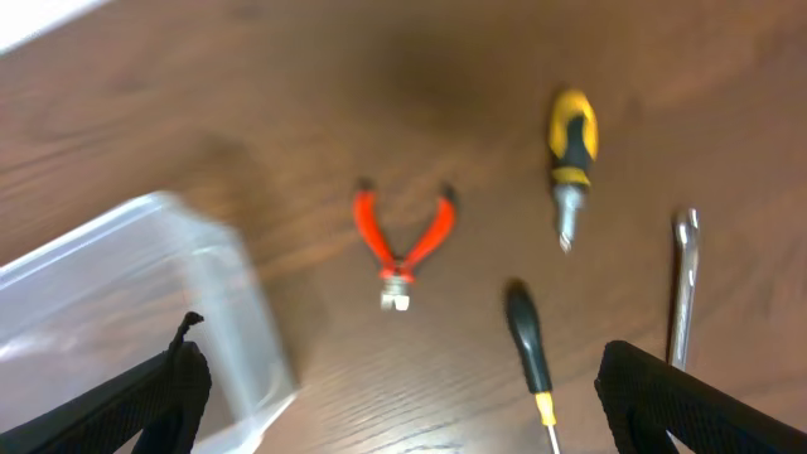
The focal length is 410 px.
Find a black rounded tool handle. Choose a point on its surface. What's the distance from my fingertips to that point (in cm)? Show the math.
Where the fingertips would meet: pixel (398, 375), depth ≈ 9.5 cm
Black rounded tool handle: pixel (522, 315), depth ≈ 31.3 cm
Ahead = object depth − fingertip depth = 31.3 − 9.5 = 21.8 cm
Right of the fingertips ≈ 9.4 cm
Down from the fingertips ≈ 3.5 cm
Distance = √(ahead² + right² + down²) = √(21.8² + 9.4² + 3.5²) = 24.0 cm
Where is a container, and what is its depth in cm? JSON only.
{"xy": [98, 294], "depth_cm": 36.8}
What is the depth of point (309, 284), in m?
0.34
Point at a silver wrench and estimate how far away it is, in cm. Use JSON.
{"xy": [687, 228], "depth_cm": 30.9}
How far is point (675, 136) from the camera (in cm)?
31.7
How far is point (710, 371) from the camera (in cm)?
29.7
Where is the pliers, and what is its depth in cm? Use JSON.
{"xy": [396, 266], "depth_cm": 33.6}
